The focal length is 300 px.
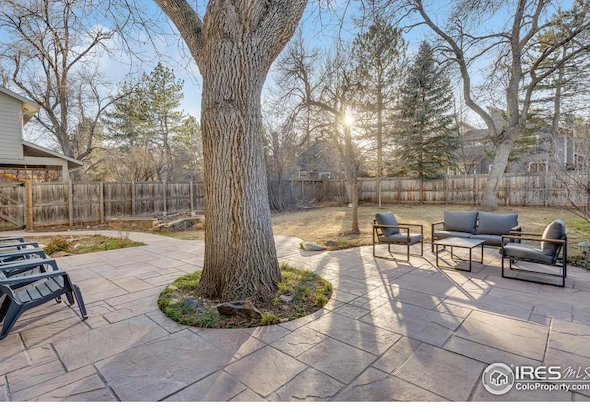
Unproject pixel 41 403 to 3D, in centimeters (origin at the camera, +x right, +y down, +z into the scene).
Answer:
(-154, 119, 177)

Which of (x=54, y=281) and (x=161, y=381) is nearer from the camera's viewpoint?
(x=161, y=381)

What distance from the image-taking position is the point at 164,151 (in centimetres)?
1813

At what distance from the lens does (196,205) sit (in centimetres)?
1316

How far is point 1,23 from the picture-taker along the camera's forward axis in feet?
22.7

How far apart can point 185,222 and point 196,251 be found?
160 inches

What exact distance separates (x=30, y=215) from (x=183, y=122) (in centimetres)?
1235

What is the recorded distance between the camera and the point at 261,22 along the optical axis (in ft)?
10.7

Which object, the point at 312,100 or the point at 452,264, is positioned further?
the point at 312,100

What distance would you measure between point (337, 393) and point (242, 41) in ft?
10.9

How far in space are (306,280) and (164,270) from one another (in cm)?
228

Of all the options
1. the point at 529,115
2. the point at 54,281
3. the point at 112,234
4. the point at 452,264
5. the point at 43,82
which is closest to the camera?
the point at 54,281

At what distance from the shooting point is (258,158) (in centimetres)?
339

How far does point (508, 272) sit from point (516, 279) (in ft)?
1.16

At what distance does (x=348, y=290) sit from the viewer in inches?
147

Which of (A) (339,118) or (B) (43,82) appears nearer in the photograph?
(A) (339,118)

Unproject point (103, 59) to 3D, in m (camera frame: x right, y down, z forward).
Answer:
(-4.35, -3.35, 6.48)

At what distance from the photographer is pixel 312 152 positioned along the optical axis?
57.1 ft

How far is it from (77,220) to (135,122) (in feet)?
34.9

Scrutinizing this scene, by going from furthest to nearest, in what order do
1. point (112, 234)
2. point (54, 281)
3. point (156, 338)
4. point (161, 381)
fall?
point (112, 234), point (54, 281), point (156, 338), point (161, 381)

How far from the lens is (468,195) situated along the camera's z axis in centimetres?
1535

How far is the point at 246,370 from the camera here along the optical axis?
82.0 inches

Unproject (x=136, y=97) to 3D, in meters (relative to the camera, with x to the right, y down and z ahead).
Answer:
(-9.68, -6.69, 17.54)
